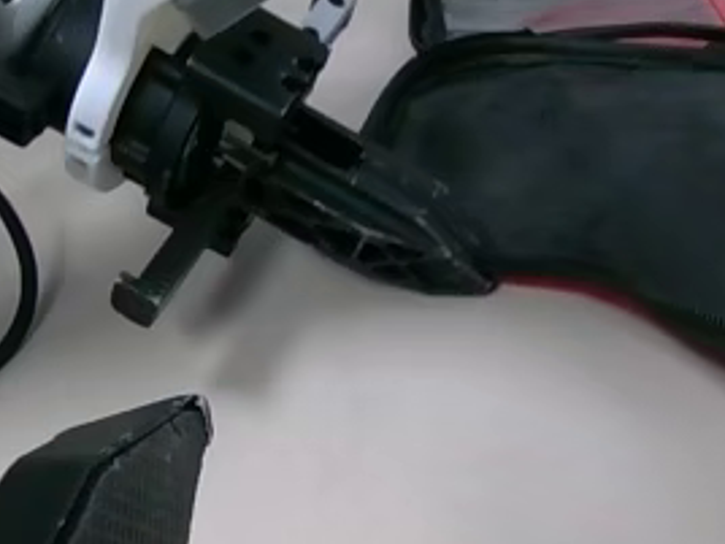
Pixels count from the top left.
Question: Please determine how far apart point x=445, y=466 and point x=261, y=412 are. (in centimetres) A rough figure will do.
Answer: ~6 centimetres.

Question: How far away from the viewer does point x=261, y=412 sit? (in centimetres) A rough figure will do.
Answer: ~29 centimetres.

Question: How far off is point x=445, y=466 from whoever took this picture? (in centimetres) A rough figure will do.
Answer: ~27 centimetres.

